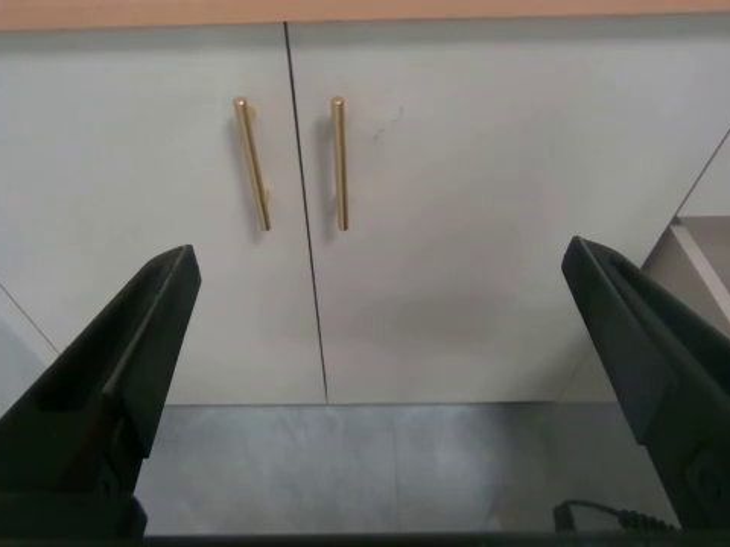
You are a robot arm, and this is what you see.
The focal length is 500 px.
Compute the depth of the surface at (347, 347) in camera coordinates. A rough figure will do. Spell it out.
Sixty-nine centimetres.

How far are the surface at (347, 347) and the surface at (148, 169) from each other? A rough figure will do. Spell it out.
Thirty-six centimetres.

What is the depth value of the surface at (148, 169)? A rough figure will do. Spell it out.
Forty-five centimetres.

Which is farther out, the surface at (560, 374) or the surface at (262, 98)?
The surface at (560, 374).

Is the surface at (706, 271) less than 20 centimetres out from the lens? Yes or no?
No.

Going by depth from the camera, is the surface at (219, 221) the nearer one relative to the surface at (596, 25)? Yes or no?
No.

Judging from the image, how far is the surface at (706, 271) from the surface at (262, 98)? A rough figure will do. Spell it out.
Forty-eight centimetres.

